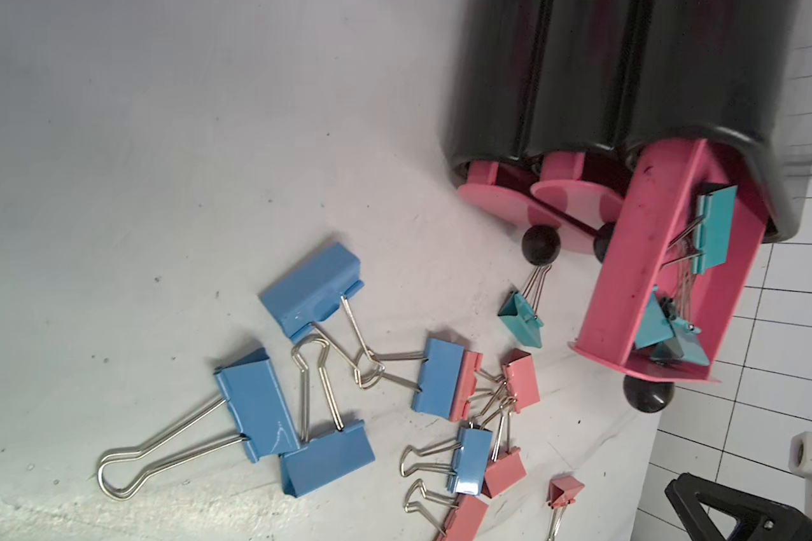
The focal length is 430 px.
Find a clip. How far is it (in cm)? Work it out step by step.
Location: (304, 299)
Opposite edges: (276, 321), (359, 261)
Size in the image = √((359 - 276)² + (321 - 261)²) = 102 px
Real size ≈ 5.3 cm
Depth = focal length · real size / size in the image = 430 · 5.3 / 102 = 22.3 cm
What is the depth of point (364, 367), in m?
0.278
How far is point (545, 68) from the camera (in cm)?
23.8
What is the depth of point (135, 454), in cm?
19.1
